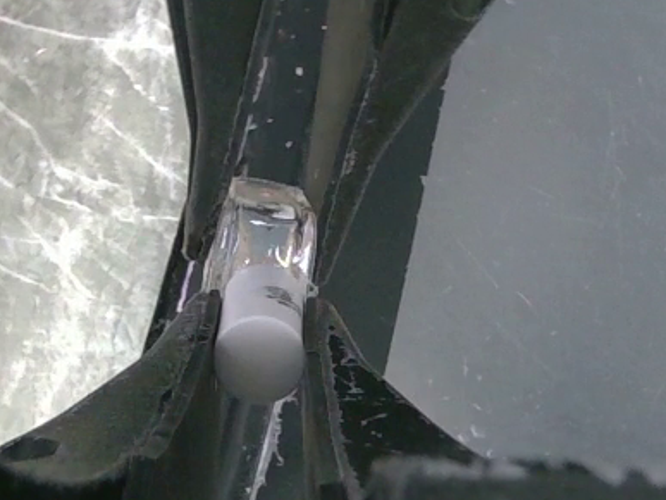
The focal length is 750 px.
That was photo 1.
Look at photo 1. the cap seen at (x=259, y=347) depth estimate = 119 millimetres
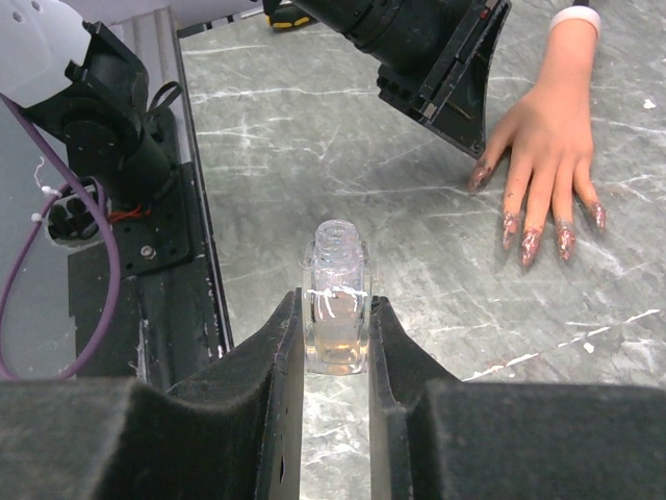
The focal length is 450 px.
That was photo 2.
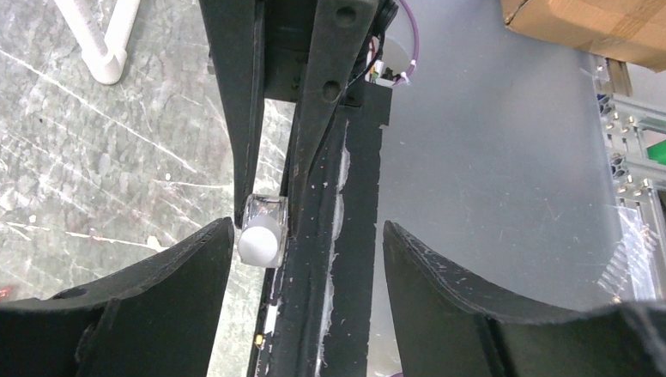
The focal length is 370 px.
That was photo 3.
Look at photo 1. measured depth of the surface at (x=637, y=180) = 480 millimetres
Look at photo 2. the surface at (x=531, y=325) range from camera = 334 millimetres
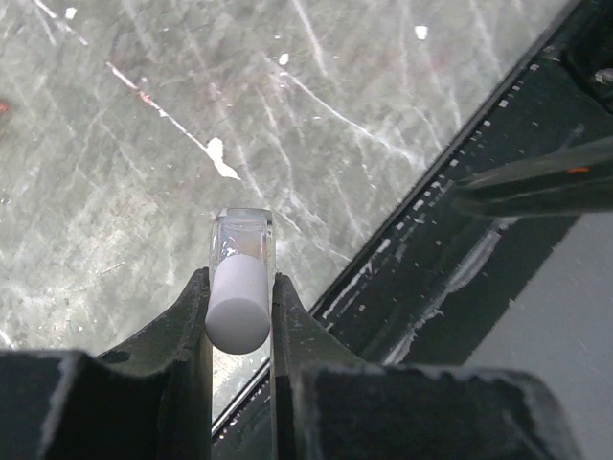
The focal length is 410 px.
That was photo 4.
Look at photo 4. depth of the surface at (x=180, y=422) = 62 millimetres
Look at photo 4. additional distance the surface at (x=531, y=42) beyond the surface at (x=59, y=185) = 80 millimetres
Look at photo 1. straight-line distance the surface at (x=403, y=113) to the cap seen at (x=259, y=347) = 51 millimetres
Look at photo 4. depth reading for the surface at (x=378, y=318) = 321 millimetres
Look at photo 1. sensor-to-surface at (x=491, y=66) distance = 446 millimetres
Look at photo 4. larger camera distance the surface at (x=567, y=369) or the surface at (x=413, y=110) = The surface at (x=567, y=369)
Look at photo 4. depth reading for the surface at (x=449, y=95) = 323 millimetres
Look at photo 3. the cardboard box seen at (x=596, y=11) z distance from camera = 591 millimetres
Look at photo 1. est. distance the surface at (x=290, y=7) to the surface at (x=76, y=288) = 189 millimetres
